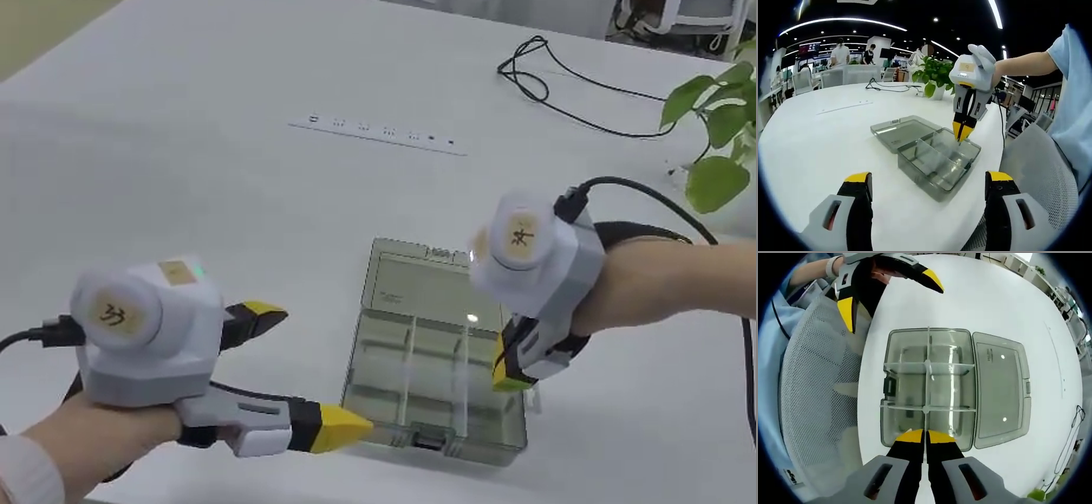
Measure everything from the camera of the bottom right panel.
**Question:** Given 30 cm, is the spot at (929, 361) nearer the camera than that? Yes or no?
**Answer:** yes

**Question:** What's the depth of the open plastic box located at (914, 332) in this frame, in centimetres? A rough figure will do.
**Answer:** 14 cm

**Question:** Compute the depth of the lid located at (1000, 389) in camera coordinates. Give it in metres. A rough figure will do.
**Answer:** 0.14 m

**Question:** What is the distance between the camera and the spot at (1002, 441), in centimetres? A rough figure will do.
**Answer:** 11 cm

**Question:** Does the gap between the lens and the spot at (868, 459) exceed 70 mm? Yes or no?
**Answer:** yes

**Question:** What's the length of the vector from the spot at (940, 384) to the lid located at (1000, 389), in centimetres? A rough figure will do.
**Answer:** 10 cm

